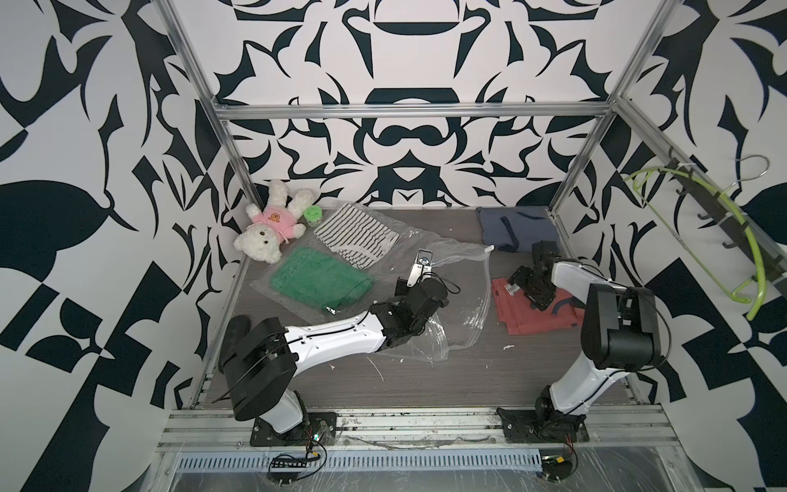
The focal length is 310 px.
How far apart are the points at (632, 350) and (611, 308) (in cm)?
6.9
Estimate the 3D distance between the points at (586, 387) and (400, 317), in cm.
36.3
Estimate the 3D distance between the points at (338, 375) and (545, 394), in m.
0.51
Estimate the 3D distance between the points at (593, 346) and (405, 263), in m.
0.62
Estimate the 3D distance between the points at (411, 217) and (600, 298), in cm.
76.3
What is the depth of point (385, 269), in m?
1.02
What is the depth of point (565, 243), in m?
1.18
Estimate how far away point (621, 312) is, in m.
0.54
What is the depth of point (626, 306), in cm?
53.6
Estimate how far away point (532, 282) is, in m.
0.84
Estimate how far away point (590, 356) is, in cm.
51.8
